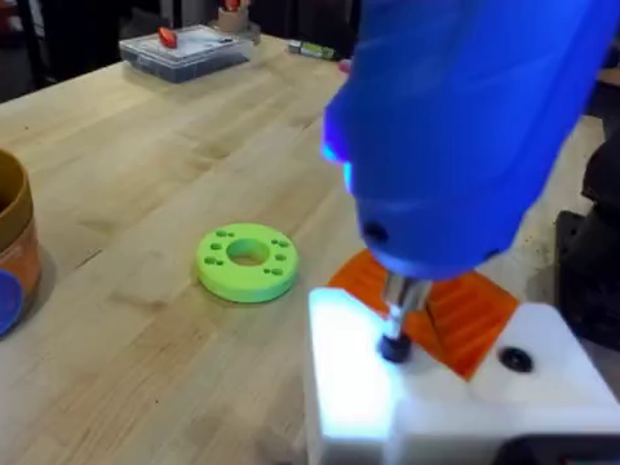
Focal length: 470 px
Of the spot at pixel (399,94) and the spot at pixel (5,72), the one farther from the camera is the spot at pixel (5,72).
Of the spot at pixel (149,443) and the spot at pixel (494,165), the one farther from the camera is the spot at pixel (149,443).
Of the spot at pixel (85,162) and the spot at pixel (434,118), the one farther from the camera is the spot at pixel (85,162).
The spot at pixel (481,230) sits 12.5 centimetres from the camera.
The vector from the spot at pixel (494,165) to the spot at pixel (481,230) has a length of 1.9 centimetres.
